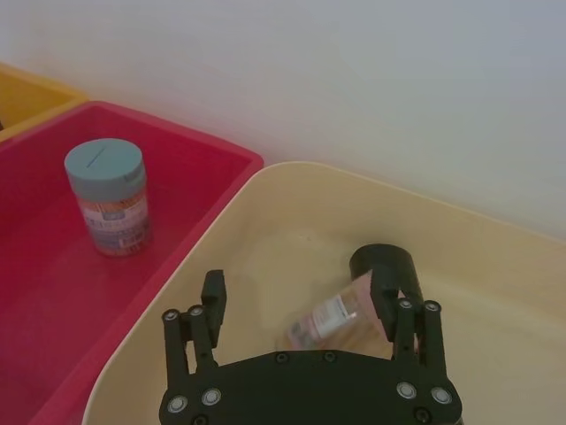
In this image, the depth of the point at (x=409, y=35) is roughly nine inches.
The camera depth at the point at (x=447, y=111) is ten inches.
Seen from the camera, the point at (x=498, y=92) lies at a depth of nine inches.
A straight line from the point at (x=435, y=346) to the point at (x=243, y=71) would be ten inches long.
